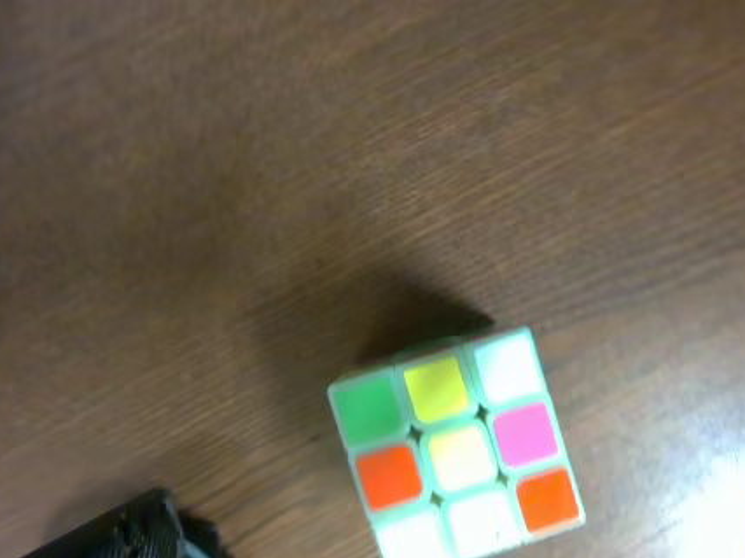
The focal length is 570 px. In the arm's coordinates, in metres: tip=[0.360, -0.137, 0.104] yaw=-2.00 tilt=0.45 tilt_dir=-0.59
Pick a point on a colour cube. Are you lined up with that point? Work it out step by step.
Colour cube: at (446, 418)
Where the gripper would land: (438, 448)
Offset right in the picture ≈ 0.002 m
Offset up in the picture ≈ 0.008 m
Picture right, in the arm's axes = (cos(yaw), sin(yaw)) = (cos(-2.00), sin(-2.00)) = (-0.416, -0.909)
Picture up, in the arm's axes = (-sin(yaw), cos(yaw)) = (0.909, -0.416)
Move = offset right × picture right + offset up × picture up = 0.002 × (-0.416, -0.909) + 0.008 × (0.909, -0.416) = (0.006, -0.005) m
Goal = tip + move = (0.360, -0.137) + (0.006, -0.005) = (0.366, -0.142) m
Distance to move = √(0.006² + (-0.005)²) = 0.008 m
Lined up (within 0.02 m)? 0.008 < 0.02, so yes
